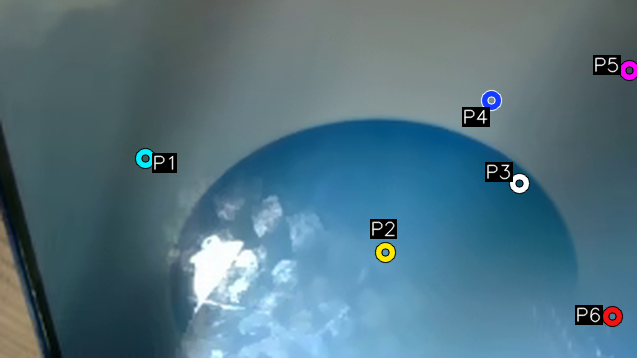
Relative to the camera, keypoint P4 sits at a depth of 6.7 cm.
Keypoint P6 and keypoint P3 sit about 2.1 cm from each other.
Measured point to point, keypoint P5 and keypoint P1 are 4.9 cm apart.
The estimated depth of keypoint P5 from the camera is 6.4 cm.
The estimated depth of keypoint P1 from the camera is 7.1 cm.
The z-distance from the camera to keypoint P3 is 7.0 cm.
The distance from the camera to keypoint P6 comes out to 7.6 cm.
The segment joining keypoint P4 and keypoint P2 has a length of 2.0 cm.
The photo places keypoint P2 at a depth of 7.4 cm.
